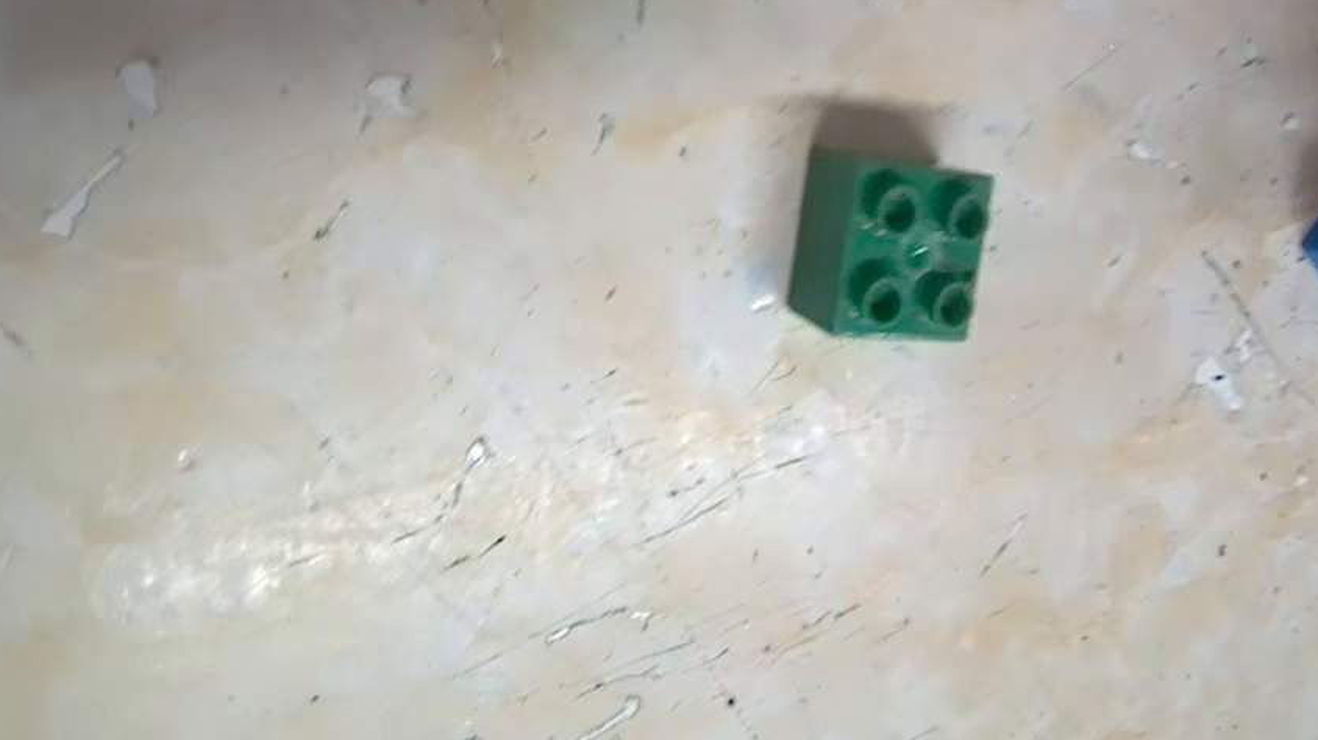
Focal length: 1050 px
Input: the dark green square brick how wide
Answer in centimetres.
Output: About 3.5 cm.
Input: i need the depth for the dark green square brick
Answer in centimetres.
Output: About 19.5 cm.
